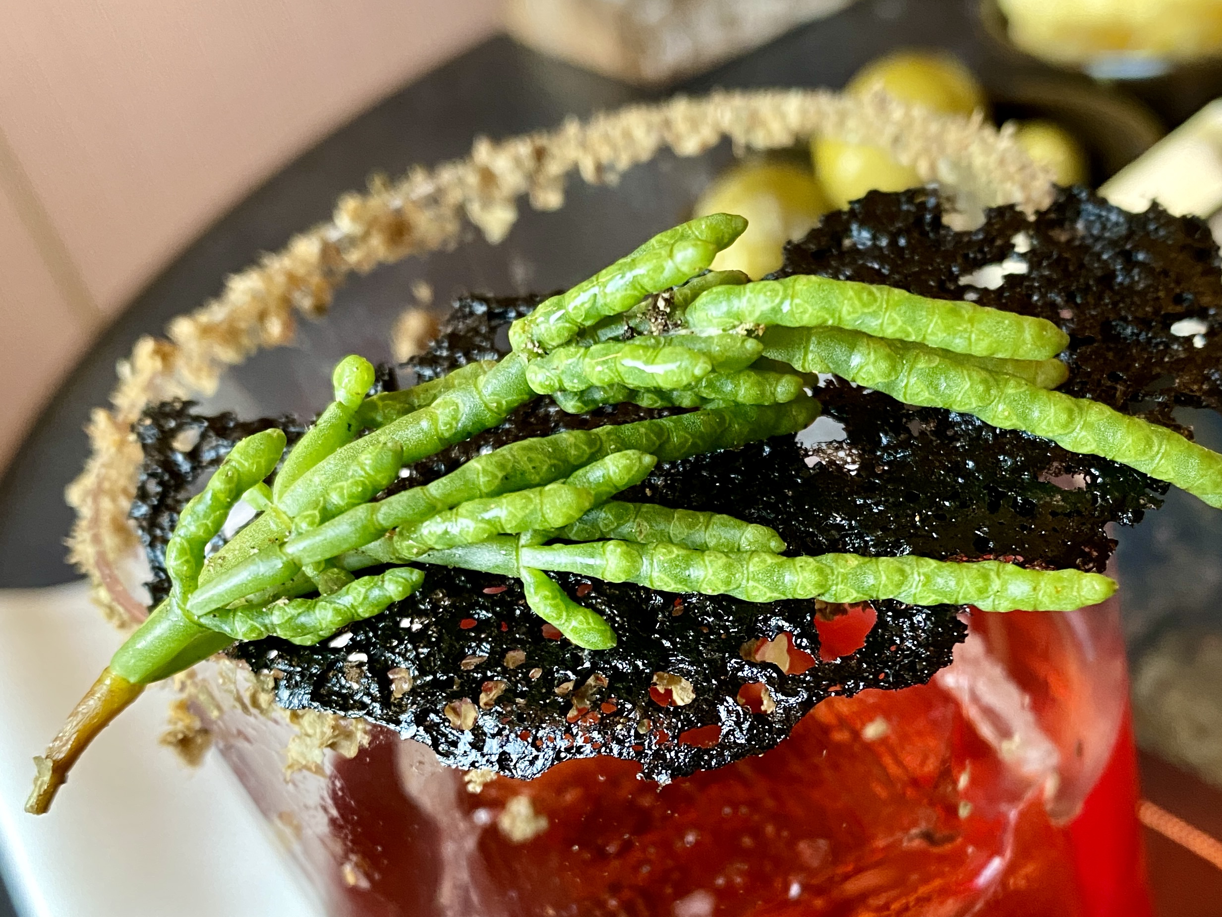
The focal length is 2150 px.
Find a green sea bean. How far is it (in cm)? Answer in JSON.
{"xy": [1104, 440], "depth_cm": 16.5}
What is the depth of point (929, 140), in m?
0.20
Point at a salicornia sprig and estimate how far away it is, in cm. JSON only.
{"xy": [578, 475], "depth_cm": 16.5}
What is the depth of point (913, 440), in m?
0.17
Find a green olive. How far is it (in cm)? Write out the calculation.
Position in the image: (910, 88)
Opposite edges: (828, 198), (956, 58)
Size in the image = √((956 - 828)² + (198 - 58)²) = 190 px
True size ≈ 3.1 cm
Distance from the camera = focal length × true size / size in the image = 2150 × 3.1 / 190 = 35.1 cm
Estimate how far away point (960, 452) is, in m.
0.17
